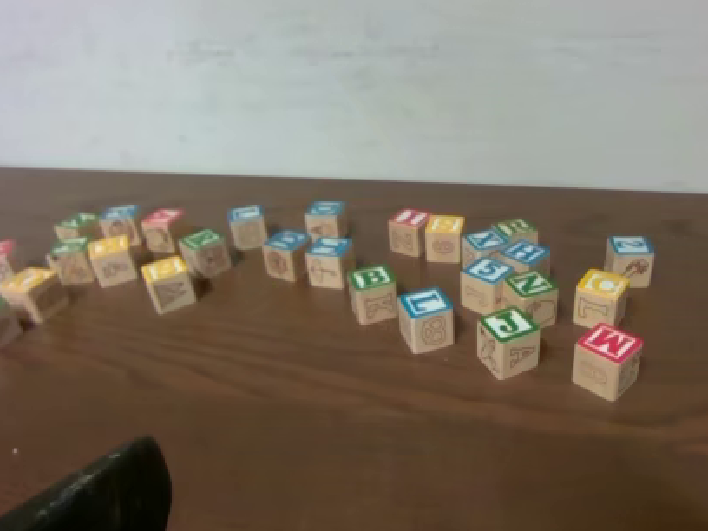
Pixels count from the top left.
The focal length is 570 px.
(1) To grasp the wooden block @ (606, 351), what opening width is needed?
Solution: 4.0 centimetres.
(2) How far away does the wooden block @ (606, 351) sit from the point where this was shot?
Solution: 33.2 centimetres.
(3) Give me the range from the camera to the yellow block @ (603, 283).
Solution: 39.4 centimetres.
